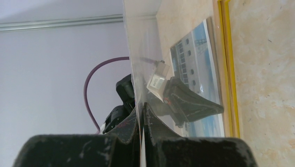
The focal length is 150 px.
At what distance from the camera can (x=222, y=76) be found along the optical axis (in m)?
0.34

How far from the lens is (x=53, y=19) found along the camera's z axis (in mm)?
776

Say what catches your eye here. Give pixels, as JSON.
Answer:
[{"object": "clear sheet", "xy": [146, 42]}]

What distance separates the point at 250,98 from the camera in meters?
0.27

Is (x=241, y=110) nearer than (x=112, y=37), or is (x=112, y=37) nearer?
(x=241, y=110)

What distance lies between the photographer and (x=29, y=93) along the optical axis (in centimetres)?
75.2

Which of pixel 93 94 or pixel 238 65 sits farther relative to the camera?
pixel 93 94

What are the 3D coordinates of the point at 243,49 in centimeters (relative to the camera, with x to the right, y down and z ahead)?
(17.5, -6.3, 27.2)

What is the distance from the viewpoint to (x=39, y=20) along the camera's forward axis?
2.536ft

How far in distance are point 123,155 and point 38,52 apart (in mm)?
929

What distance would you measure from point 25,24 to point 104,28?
393 mm

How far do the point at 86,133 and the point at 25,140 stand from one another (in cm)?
29.5

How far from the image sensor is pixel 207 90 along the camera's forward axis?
406mm

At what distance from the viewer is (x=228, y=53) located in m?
0.30

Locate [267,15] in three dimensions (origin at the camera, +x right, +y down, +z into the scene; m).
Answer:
(0.178, -0.103, 0.220)

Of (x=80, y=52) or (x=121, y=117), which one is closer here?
(x=121, y=117)

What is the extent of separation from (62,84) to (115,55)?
314mm

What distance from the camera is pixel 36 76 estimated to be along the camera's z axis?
0.76m
